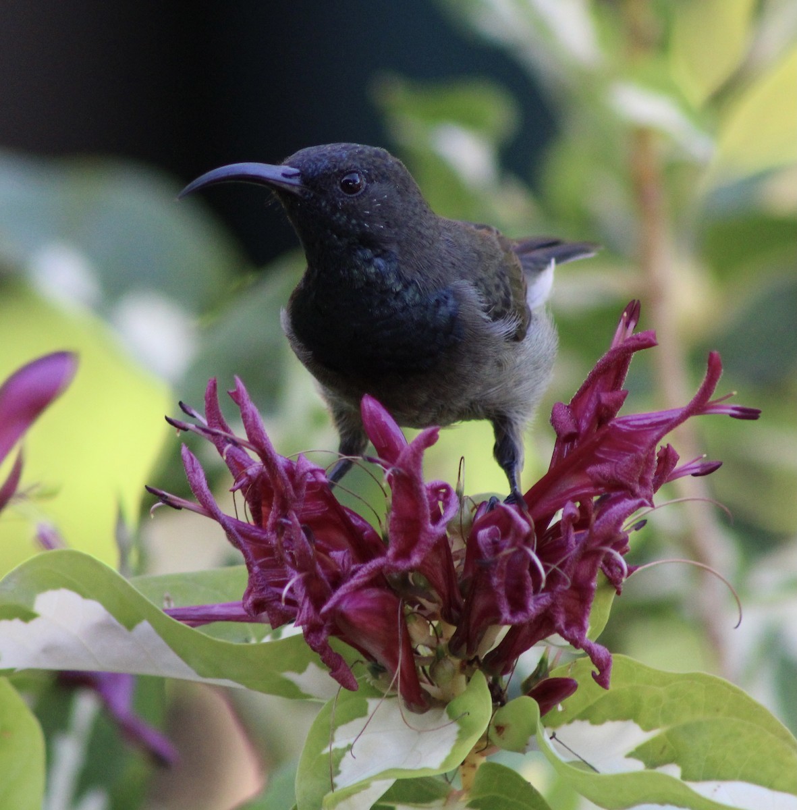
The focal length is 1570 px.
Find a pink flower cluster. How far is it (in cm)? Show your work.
Location: (447, 544)
Edge pixels: (170, 612), (753, 418)
Size in the image = sqrt((753 - 170)**2 + (612 - 418)**2) = 614 px
Physical size ~ 9.5 cm
Distance = focal length * physical size / size in the image = 1570 * 9.5 / 614 = 24.3 cm
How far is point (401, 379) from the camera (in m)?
0.306
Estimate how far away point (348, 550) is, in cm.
24.8
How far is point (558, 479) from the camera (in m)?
0.249
